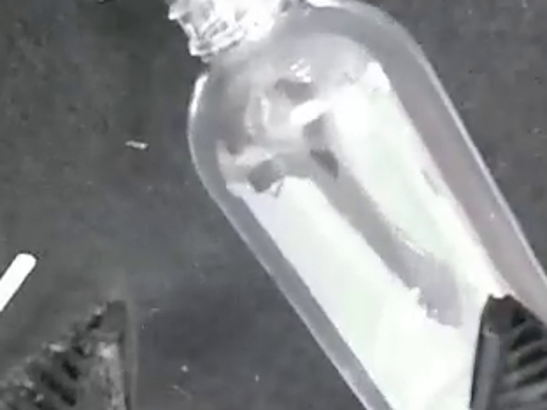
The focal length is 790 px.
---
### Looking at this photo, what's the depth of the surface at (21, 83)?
around 15 cm

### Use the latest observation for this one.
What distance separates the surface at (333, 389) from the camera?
around 18 cm

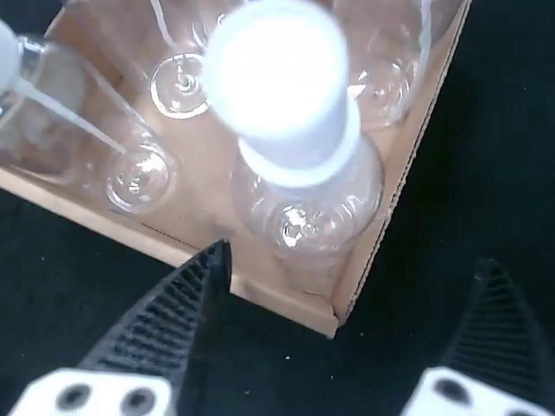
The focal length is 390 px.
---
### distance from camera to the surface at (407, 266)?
around 18 cm

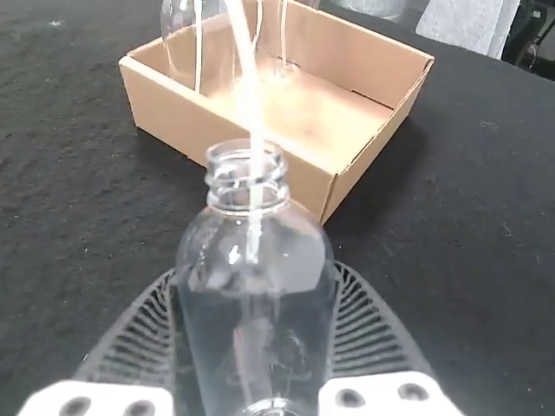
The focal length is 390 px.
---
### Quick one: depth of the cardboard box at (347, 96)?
around 32 cm

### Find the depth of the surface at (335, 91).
around 33 cm

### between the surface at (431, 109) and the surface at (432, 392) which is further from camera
the surface at (431, 109)

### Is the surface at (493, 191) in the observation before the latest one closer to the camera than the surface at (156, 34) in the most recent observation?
yes

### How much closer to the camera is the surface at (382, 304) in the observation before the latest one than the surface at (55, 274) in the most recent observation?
3 cm

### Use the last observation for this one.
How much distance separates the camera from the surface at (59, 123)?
around 27 cm

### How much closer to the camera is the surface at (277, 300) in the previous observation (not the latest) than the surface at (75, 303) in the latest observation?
7 cm

